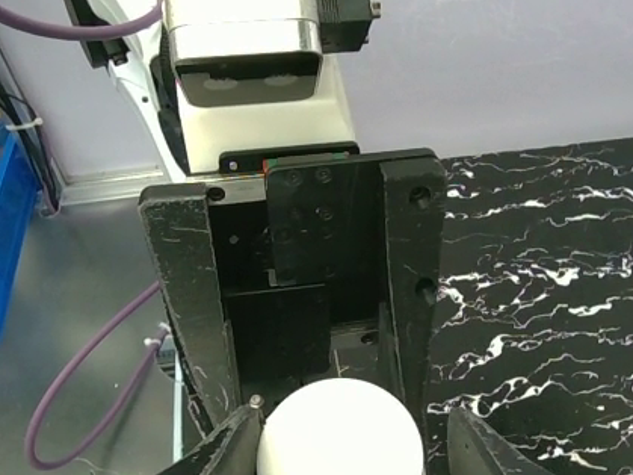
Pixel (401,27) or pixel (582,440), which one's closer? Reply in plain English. That's pixel (582,440).
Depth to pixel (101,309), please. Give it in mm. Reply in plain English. The depth is 650mm.
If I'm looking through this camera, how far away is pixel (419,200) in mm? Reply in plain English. Somewhere near 201mm.
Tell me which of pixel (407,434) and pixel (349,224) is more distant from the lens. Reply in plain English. Pixel (349,224).
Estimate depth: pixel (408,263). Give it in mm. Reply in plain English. Pixel (408,263) sits about 202mm away.
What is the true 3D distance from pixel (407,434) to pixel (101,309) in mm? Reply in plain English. Best guess: 560mm.
